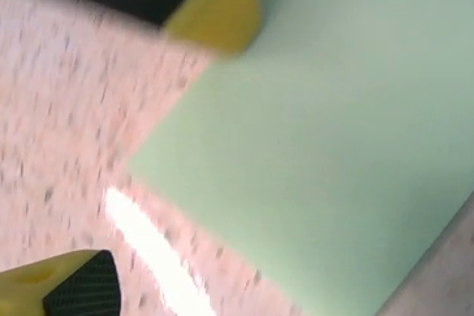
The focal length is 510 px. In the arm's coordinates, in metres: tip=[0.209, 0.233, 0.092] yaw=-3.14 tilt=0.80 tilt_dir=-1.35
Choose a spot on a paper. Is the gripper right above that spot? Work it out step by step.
Paper: pixel (408, 55)
Spot straight below the gripper: (368, 264)
Gap right in the image ≈ 0.018 m
Gap up in the image ≈ 0.073 m
Image right, in the arm's axes = (cos(yaw), sin(yaw)) = (cos(-3.14), sin(-3.14)) = (-1.000, -0.002)
Image up, in the arm's axes = (-sin(yaw), cos(yaw)) = (0.002, -1.000)
Move = gap right × image right + gap up × image up = 0.018 × (-1.000, -0.002) + 0.073 × (0.002, -1.000) = (-0.018, -0.073) m
New position = tip + move = (0.209, 0.233) + (-0.018, -0.073) = (0.191, 0.160) m
Length of the move = √((-0.018)² + (-0.073)²) = 0.075 m
Lined up (within 0.02 m)? 0.075 ≥ 0.02, so no
